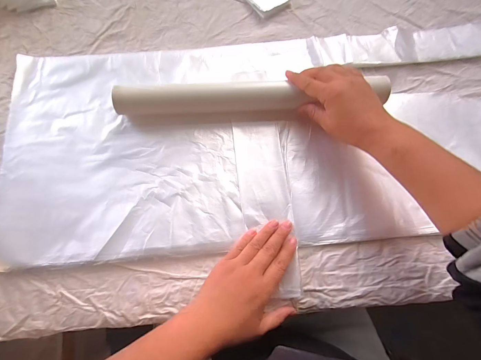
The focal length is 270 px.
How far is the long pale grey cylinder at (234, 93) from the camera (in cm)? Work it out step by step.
Endpoints: (111, 102), (391, 90)
True span: about 37.3 cm
Apparent span = sqrt((391 - 111)^2 + (102 - 90)^2) = 280 px
Distance from the camera = focal length * true span / apparent span = 270 * 37.3 / 280 = 36.0 cm
